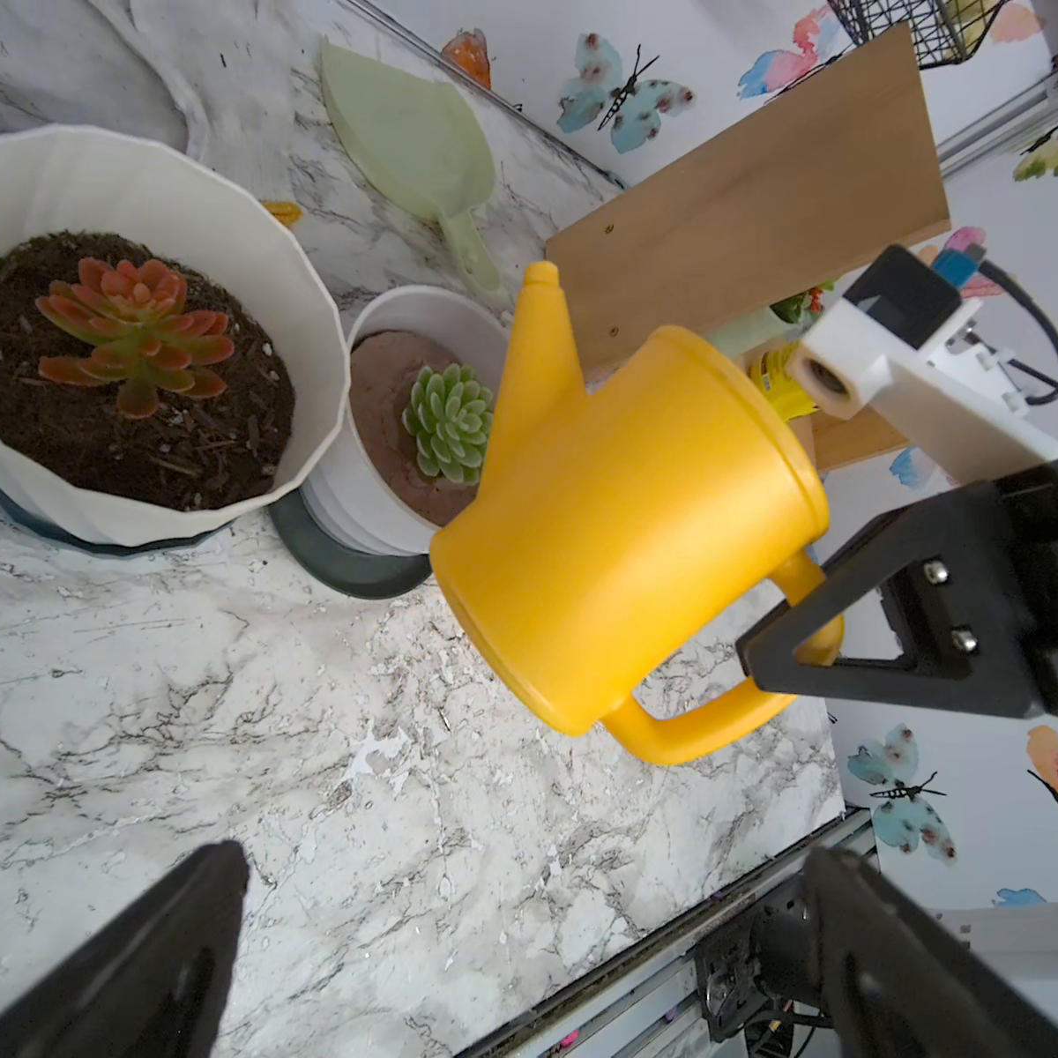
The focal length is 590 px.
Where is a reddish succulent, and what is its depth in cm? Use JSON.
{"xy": [131, 330], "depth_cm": 22.0}
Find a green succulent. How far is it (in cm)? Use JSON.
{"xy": [445, 421], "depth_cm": 31.1}
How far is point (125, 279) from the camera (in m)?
0.225
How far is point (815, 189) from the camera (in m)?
0.409
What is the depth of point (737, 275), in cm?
43.6
